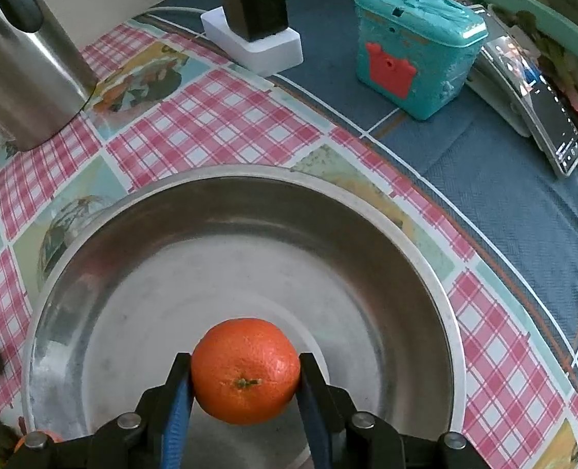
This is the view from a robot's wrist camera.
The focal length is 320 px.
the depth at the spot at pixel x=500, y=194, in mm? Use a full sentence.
The z-distance from the camera to the spot at pixel x=500, y=194 is 188 millimeters.
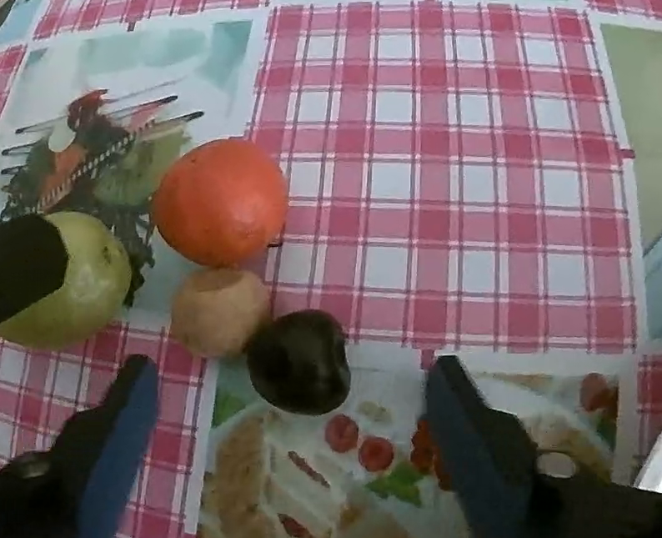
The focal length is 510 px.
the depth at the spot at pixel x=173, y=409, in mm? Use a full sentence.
The z-distance from the camera to the spot at pixel x=173, y=409 is 140 millimeters.
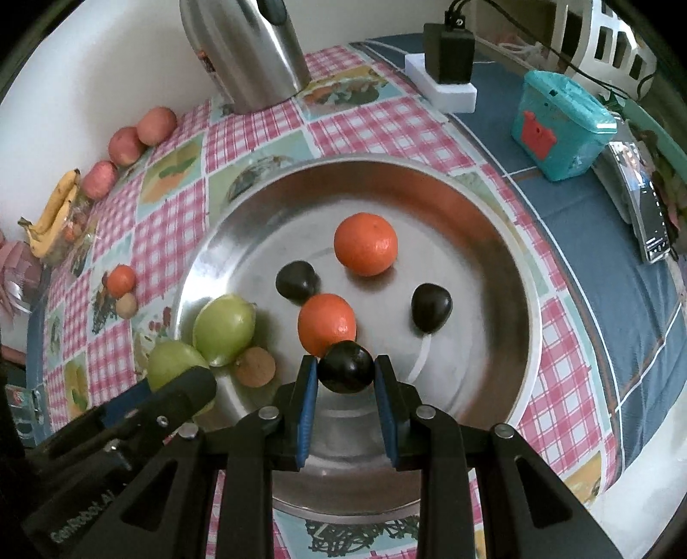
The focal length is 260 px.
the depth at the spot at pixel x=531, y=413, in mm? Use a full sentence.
The z-distance from the camera to the spot at pixel x=531, y=413 is 124 millimeters.
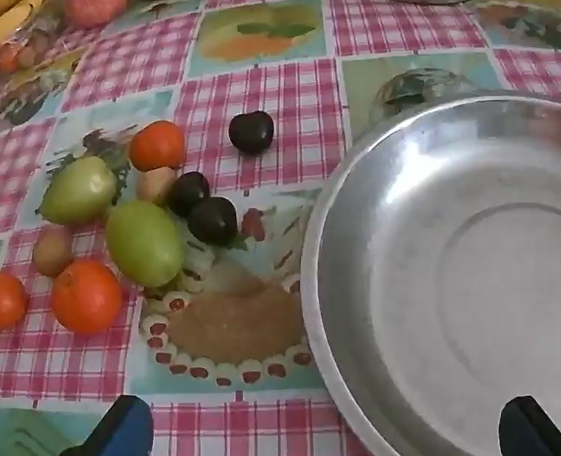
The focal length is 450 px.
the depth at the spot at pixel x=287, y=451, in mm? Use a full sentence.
The z-distance from the camera to the spot at pixel x=287, y=451 is 177 millimeters.
